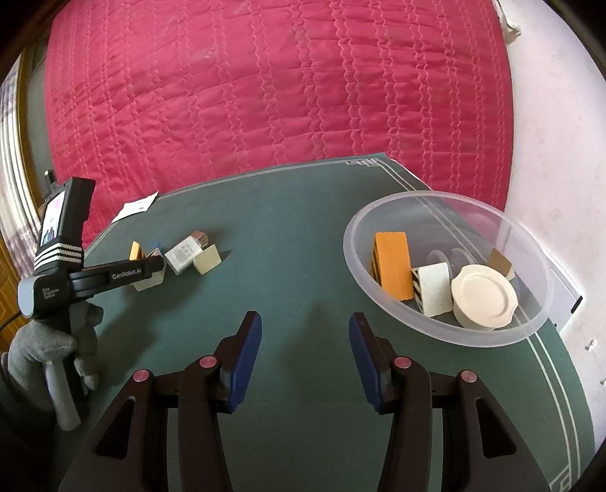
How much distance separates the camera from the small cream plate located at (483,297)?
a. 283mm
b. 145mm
b
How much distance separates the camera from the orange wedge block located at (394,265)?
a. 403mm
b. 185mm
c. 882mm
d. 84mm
b
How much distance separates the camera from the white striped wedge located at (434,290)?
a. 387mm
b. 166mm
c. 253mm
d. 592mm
b
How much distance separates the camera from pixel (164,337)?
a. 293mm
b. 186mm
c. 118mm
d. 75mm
b
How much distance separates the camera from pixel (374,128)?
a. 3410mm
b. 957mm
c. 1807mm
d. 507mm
d
